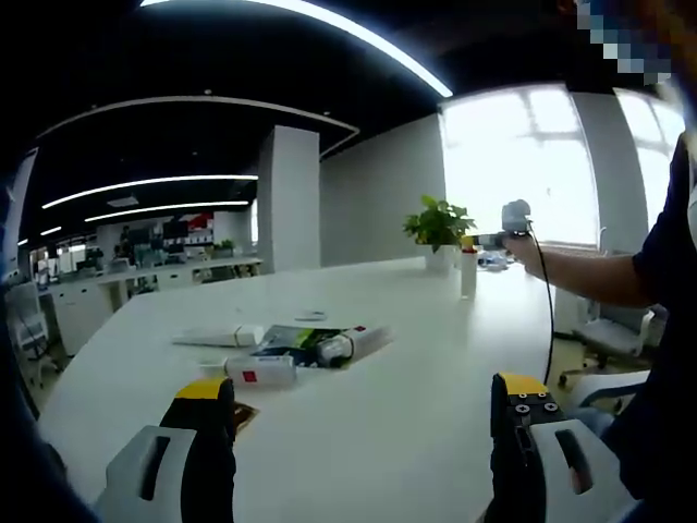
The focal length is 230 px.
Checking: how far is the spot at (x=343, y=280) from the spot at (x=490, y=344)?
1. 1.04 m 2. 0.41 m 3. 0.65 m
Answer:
3
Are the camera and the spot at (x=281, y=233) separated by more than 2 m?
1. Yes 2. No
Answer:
1
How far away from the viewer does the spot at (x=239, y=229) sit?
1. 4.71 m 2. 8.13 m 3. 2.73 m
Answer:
1
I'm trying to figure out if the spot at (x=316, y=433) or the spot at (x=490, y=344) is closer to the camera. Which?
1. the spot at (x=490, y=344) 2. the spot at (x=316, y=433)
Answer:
2
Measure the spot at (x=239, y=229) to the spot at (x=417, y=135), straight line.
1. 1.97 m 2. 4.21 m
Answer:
2
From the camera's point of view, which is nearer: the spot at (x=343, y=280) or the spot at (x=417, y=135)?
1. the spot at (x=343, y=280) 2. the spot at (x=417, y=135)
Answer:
1
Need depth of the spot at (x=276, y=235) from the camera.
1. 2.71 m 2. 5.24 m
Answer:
1
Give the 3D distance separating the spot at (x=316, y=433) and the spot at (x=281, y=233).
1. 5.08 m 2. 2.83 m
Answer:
2
